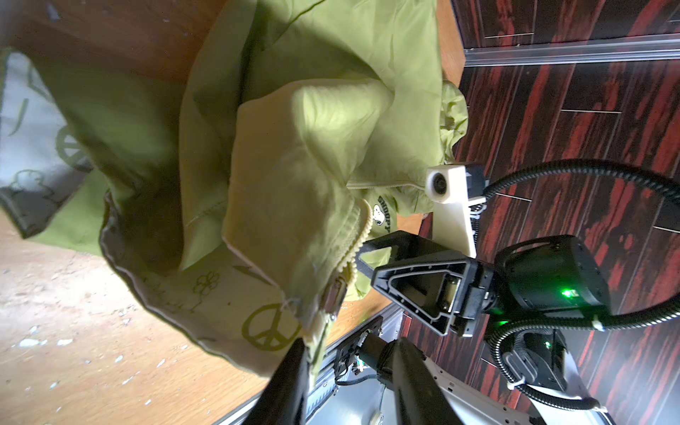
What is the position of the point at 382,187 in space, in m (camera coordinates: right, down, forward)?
(0.054, -0.047, 0.402)

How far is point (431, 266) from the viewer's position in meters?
0.196

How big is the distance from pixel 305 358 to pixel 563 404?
1.039 ft

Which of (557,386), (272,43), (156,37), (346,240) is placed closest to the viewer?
(346,240)

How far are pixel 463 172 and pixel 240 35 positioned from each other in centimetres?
20.5

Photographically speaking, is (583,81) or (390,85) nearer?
(390,85)

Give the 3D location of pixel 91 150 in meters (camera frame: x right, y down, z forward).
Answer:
(-0.151, -0.036, 0.138)

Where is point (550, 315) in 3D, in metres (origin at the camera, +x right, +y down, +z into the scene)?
(0.183, 0.084, 0.218)

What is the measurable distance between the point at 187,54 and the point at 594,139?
82.7 centimetres

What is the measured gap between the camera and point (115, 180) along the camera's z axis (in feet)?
0.475

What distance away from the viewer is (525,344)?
247mm

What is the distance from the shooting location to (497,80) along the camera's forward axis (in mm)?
698

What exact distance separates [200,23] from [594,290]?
1.191ft

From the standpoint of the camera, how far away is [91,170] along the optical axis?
0.476 ft

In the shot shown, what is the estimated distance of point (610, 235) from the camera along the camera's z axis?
56.5 cm

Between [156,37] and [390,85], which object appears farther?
[390,85]

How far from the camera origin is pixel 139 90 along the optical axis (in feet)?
0.502

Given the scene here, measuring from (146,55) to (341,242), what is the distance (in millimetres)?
181

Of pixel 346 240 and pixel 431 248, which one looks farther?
pixel 431 248

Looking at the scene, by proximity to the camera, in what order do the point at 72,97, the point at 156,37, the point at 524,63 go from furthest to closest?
the point at 524,63, the point at 156,37, the point at 72,97

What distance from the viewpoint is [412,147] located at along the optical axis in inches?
15.47

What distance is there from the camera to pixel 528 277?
0.219m

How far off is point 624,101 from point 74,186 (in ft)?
3.075
